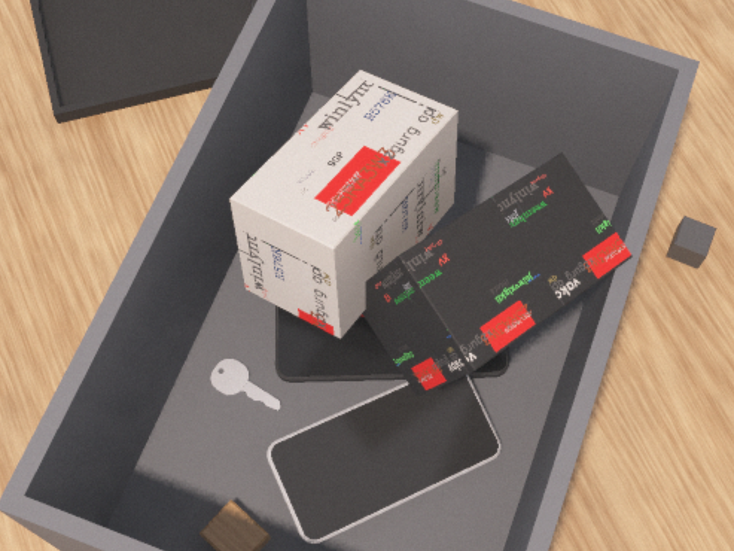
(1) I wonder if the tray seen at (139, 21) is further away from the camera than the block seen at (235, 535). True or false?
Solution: True.
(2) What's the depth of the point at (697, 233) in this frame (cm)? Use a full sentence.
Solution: The camera sees the point at (697, 233) at a depth of 77.8 cm.
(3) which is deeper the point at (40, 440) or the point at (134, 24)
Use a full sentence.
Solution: Comparing the point at (134, 24) and the point at (40, 440), the more distant object is the point at (134, 24).
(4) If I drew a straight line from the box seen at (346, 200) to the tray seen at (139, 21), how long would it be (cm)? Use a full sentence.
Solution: In the real scene, the box seen at (346, 200) and the tray seen at (139, 21) are separated by 36.7 cm, point to point.
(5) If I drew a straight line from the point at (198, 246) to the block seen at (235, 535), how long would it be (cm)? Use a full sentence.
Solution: The actual distance between the point at (198, 246) and the block seen at (235, 535) is close to 18.0 cm.
